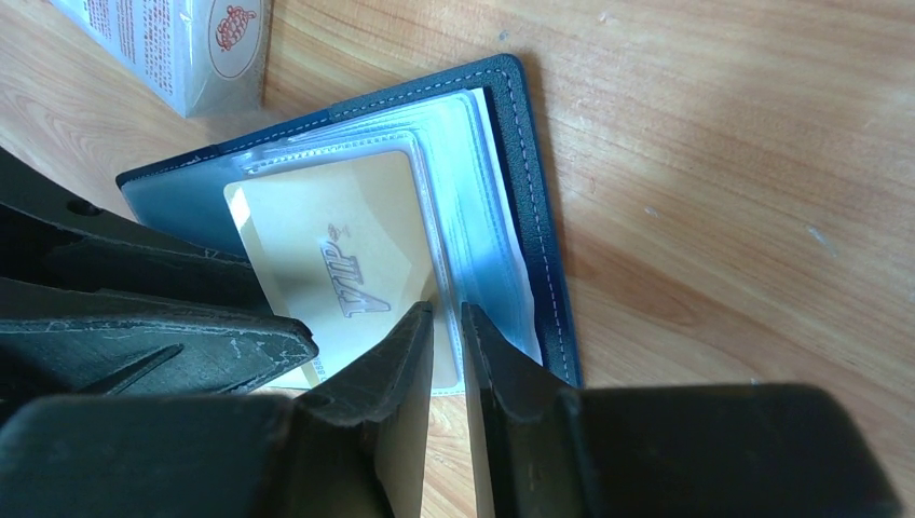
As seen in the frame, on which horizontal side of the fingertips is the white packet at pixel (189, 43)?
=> left
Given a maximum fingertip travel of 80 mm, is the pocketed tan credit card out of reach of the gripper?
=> no
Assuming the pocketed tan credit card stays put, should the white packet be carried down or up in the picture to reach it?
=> down
